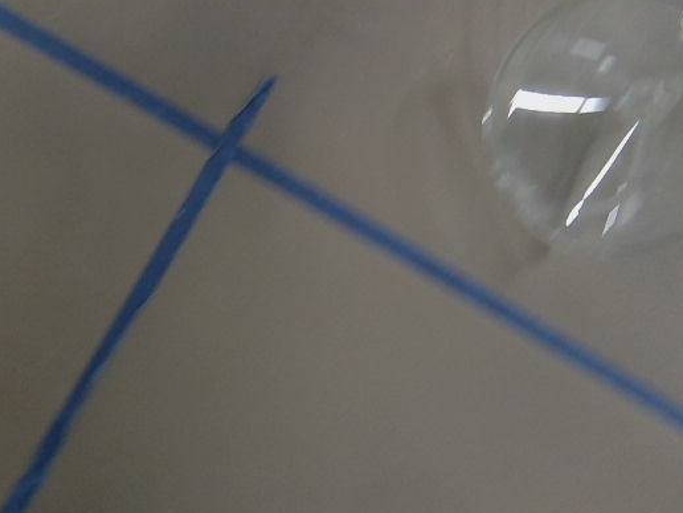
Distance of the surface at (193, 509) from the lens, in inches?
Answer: About 10.8 in.
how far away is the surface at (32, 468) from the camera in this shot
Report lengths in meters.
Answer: About 0.261 m.
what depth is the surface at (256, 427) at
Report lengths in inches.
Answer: About 11.1 in.
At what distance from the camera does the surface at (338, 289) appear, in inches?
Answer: About 11.5 in.
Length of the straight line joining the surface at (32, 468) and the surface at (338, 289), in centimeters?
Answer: About 15.5 cm.
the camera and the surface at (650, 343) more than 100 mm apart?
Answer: Yes.
